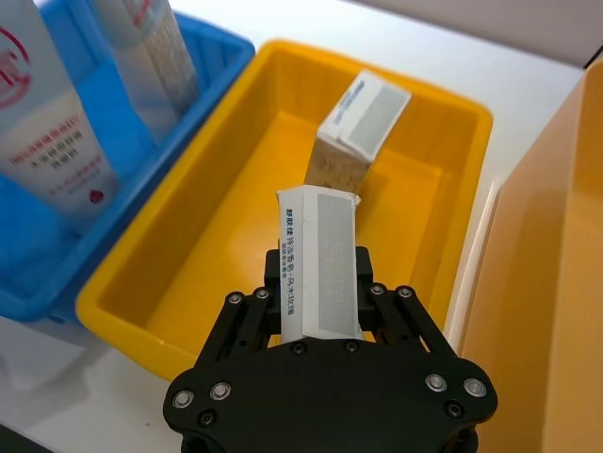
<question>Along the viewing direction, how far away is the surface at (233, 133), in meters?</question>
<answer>The surface at (233, 133) sits about 0.270 m away.</answer>
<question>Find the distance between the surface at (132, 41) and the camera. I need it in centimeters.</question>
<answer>20.8 cm, roughly.</answer>
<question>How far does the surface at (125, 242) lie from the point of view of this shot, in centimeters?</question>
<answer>The surface at (125, 242) sits about 20.3 cm away.</answer>
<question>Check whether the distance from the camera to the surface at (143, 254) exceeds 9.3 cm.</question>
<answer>Yes.</answer>
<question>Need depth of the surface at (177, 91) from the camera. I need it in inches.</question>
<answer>The depth is 10.0 in.</answer>
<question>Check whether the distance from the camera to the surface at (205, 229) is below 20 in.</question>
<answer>Yes.</answer>
